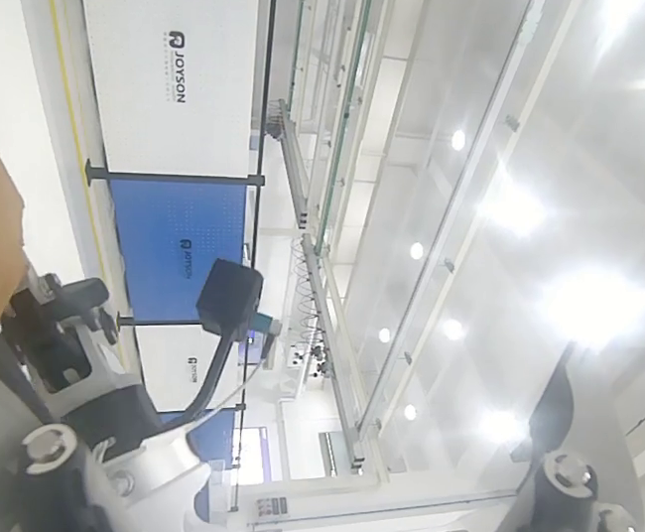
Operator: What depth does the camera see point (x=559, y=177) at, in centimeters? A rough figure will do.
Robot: 498 cm
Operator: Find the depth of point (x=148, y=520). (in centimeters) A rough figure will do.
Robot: 23 cm
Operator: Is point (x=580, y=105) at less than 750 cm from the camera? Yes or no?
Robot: yes
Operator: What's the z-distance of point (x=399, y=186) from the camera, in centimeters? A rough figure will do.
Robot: 705 cm
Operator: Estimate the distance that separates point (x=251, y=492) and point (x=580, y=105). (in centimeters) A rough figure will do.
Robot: 616 cm
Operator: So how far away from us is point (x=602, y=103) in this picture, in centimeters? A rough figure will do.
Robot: 444 cm
